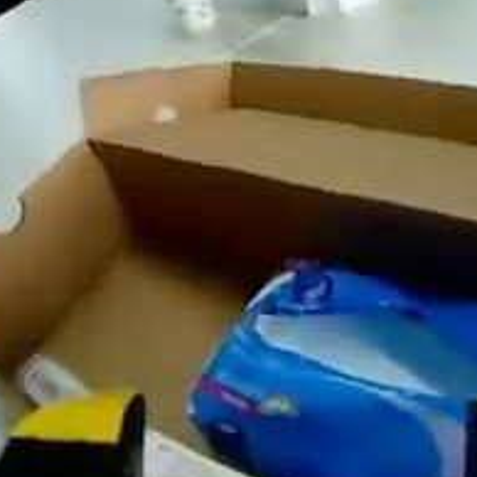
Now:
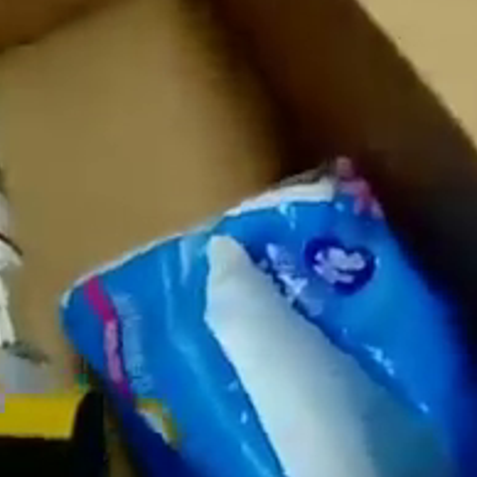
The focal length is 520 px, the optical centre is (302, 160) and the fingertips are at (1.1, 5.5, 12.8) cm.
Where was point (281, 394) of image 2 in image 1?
[333, 349]
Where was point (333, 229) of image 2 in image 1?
[301, 283]
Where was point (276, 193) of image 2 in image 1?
[263, 287]
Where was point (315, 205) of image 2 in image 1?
[288, 281]
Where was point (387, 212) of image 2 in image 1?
[325, 265]
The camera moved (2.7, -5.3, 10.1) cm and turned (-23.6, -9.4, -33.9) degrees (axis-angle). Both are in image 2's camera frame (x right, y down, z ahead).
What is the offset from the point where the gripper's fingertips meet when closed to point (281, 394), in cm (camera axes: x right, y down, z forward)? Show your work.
In image 1: (333, 349)
Lens distortion: significant, but it mostly cancels in the depth
Corrected for the turn = (333, 349) rotated by (23.6, 9.4, 33.9) degrees = (366, 149)
Disparity in y = 149 - 394 = -245 px
Pixels from centre = 149 - 160 = -11 px
Depth = (focal length × move down - pixels from centre × move ahead) / disparity = (520 × (-5.3) - (-11) × 10.1) / (-245) = (-2756 - (-111.1)) / (-245) = -2644.9 / (-245) = 10.8 cm
Right of the camera ≈ -0.5 cm
Down from the camera ≈ 5.3 cm
From the fingertips = (right, down, depth) - fingertips = (-0.5, 5.3, 10.8) - (1.1, 5.5, 12.8) = (-1.6, -0.2, -2.0) cm
Between the fingers? yes
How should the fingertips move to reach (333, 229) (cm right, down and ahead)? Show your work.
In image 1: (301, 283)
Lens distortion: small
Corrected for the turn = (301, 283) rotated by (23.6, 9.4, 33.9) degrees = (377, 81)
Disparity in y = 81 - 229 = -148 px
Pixels from centre = 81 - 160 = -79 px
Depth = (focal length × move down - pixels from centre × move ahead) / disparity = (520 × (-5.3) - (-79) × 10.1) / (-148) = (-2756 - (-797.9)) / (-148) = -1958.1 / (-148) = 13.2 cm
Right of the camera = (x - centre x) × depth / focal length = (333 - 302) × 13.2 / 520 = 0.8 cm
Down from the camera = (y - centre y) × depth / focal length = (229 - 160) × 13.2 / 520 = 1.8 cm
From the fingertips = (right, down, depth) - fingertips = (0.8, 1.8, 13.2) - (1.1, 5.5, 12.8) = (-0.3, -3.7, 0.4) cm
Between the fingers? no
